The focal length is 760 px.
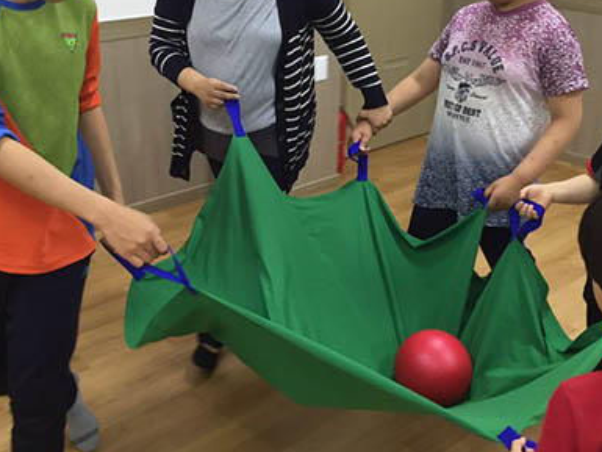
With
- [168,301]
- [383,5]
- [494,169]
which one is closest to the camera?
[168,301]

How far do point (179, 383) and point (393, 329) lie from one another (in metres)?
0.64

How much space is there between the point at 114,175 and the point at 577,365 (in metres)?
0.99

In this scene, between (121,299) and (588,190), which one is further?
(121,299)

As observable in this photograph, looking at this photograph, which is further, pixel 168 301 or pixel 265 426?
pixel 265 426

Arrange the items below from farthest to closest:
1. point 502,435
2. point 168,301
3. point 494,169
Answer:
1. point 494,169
2. point 168,301
3. point 502,435

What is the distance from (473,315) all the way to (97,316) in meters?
1.25

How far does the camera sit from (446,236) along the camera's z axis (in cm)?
187

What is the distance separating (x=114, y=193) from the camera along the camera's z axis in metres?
1.57

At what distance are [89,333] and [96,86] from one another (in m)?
1.10

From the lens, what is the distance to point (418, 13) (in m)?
3.97

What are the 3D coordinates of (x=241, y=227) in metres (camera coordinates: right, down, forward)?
(-0.14, 0.00, 1.84)

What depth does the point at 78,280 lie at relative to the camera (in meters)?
1.44

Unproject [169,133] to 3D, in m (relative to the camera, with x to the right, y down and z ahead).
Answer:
(-0.55, -0.39, 3.15)

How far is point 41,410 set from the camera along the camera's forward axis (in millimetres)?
1410

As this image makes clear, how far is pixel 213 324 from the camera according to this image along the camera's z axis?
1594mm

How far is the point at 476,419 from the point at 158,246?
2.06 feet

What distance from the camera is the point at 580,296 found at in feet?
8.72

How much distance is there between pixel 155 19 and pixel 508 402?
1.23 m

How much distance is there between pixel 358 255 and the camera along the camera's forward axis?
196cm

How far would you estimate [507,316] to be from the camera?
1.73 meters

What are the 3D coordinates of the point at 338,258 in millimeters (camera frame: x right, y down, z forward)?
(95, 83, 1940)
